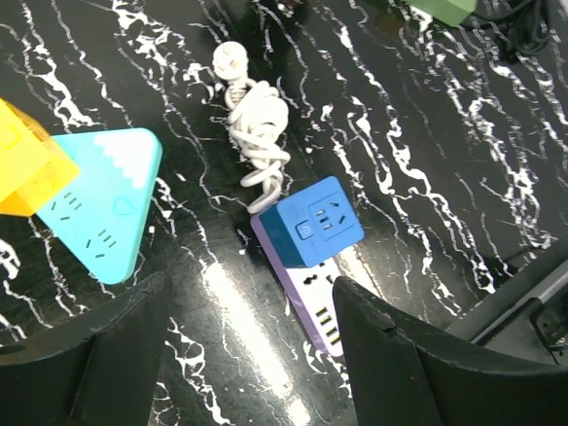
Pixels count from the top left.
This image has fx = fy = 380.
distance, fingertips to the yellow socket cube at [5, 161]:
20.8 centimeters
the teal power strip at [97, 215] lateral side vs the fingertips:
left
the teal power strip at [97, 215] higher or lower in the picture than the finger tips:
higher
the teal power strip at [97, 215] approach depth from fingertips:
13.4 centimeters
